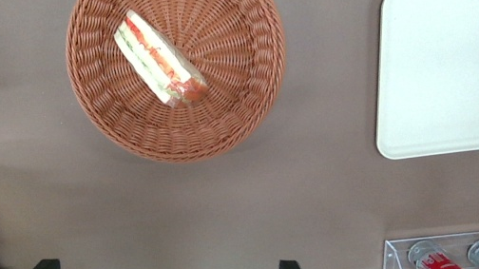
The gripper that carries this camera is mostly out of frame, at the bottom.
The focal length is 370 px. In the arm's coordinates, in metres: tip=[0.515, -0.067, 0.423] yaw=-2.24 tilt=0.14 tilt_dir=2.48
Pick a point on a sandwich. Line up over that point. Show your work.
Sandwich: pixel (160, 59)
Spot straight below the gripper: (190, 102)
Offset right in the image ≈ -0.034 m
Offset up in the image ≈ 0.069 m
Image right, in the arm's axes = (cos(yaw), sin(yaw)) = (cos(-2.24), sin(-2.24)) = (-0.620, -0.784)
Image up, in the arm's axes = (-sin(yaw), cos(yaw)) = (0.784, -0.620)
Move = offset right × image right + offset up × image up = -0.034 × (-0.620, -0.784) + 0.069 × (0.784, -0.620) = (0.075, -0.016) m
Target = tip + move = (0.515, -0.067) + (0.075, -0.016) = (0.590, -0.083) m
Distance to move = √(0.075² + (-0.016)²) = 0.077 m
Already lined up (within 0.02 m)? 0.077 ≥ 0.02, so no
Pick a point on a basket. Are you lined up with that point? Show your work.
Basket: pixel (226, 1)
Spot straight below the gripper: (190, 102)
Offset right in the image ≈ 0.052 m
Offset up in the image ≈ 0.141 m
Image right, in the arm's axes = (cos(yaw), sin(yaw)) = (cos(-2.24), sin(-2.24)) = (-0.620, -0.784)
Image up, in the arm's axes = (-sin(yaw), cos(yaw)) = (0.784, -0.620)
Move = offset right × image right + offset up × image up = 0.052 × (-0.620, -0.784) + 0.141 × (0.784, -0.620) = (0.078, -0.128) m
Target = tip + move = (0.515, -0.067) + (0.078, -0.128) = (0.593, -0.195) m
Distance to move = √(0.078² + (-0.128)²) = 0.150 m
Lined up (within 0.02 m)? 0.150 ≥ 0.02, so no
